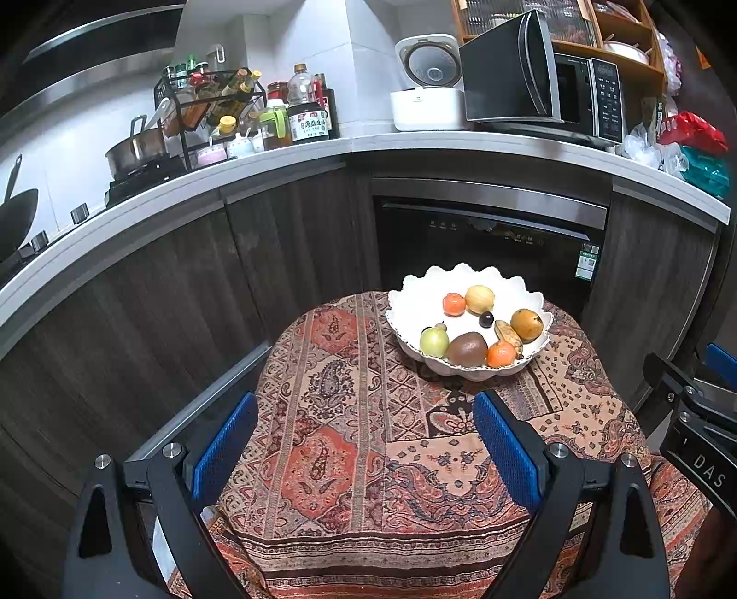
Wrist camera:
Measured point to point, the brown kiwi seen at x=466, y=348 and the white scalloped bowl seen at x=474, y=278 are 211 mm apart.
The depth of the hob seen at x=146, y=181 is 443 mm.
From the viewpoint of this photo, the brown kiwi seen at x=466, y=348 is 396 mm away.
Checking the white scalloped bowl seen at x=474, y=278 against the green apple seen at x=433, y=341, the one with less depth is the green apple.
